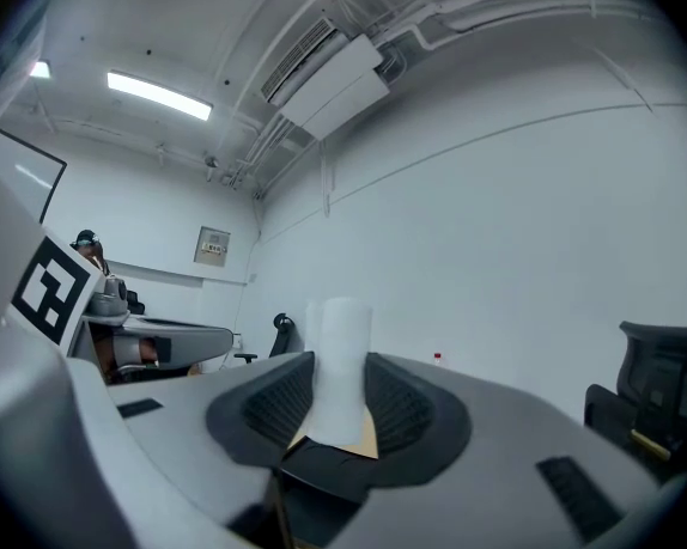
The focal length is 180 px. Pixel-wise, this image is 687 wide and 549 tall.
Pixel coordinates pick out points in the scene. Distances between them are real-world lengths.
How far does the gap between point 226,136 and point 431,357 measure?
3.15m

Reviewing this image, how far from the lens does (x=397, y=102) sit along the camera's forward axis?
4.079 ft

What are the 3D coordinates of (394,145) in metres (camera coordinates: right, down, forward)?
(0.410, -1.027, 1.213)

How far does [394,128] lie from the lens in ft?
4.06

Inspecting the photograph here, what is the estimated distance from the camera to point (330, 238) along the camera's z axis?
1.53 m

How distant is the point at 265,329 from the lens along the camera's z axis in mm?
2048

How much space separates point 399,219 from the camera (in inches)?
43.46

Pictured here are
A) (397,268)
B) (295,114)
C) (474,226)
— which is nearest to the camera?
(474,226)

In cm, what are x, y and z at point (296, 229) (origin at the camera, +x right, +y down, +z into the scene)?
(-53.2, -50.8, 194.9)

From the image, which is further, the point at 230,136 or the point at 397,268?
the point at 230,136

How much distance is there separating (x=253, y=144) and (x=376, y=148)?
5.860 ft

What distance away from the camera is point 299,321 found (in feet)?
5.32

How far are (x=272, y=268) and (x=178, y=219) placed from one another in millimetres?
1608

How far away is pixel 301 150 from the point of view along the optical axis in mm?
2090

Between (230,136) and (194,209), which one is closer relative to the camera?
(230,136)

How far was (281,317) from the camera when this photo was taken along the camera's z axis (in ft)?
5.44

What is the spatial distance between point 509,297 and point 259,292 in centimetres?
254.1

